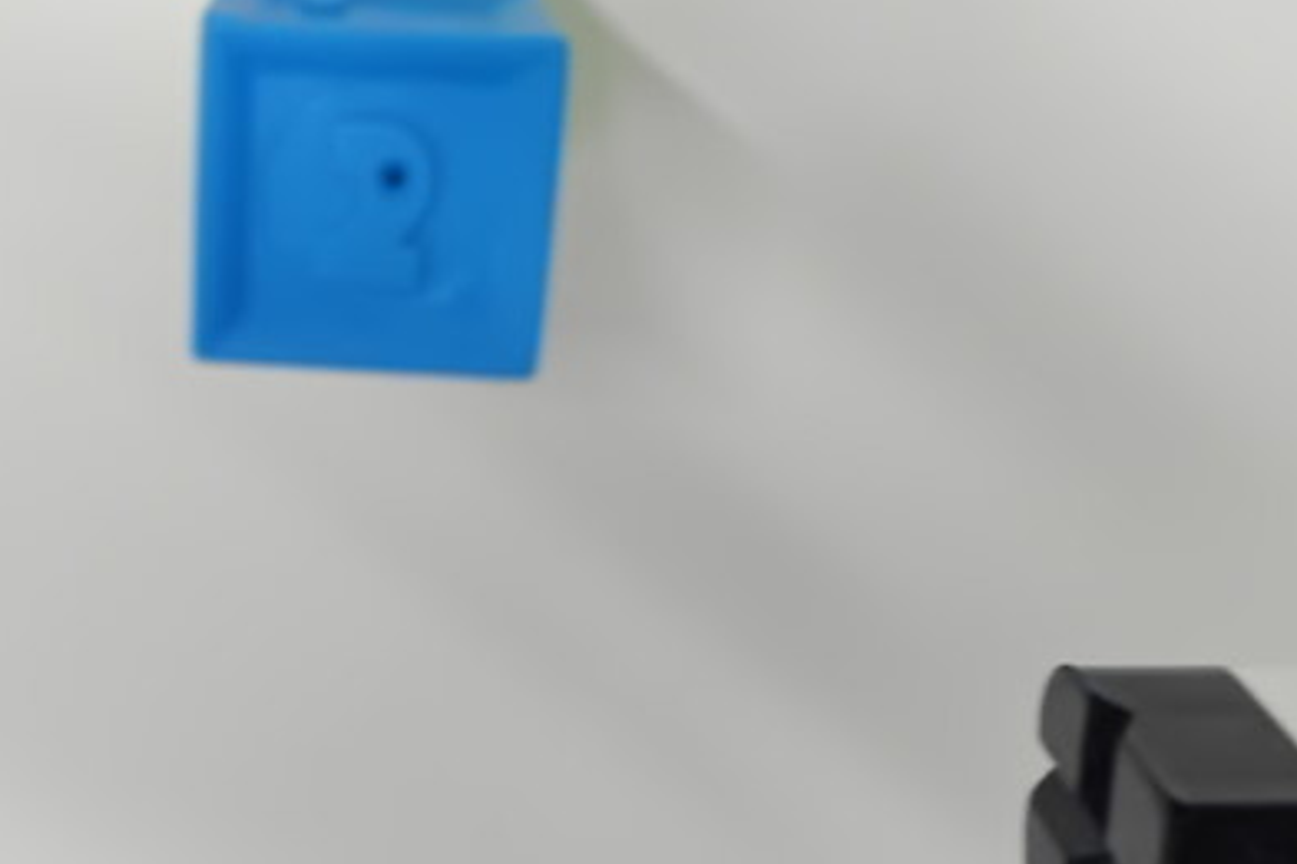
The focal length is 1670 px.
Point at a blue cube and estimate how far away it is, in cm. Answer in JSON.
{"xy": [385, 71], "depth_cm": 23.9}
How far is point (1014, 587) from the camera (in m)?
0.38
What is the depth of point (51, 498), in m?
0.37
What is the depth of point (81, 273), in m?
0.36
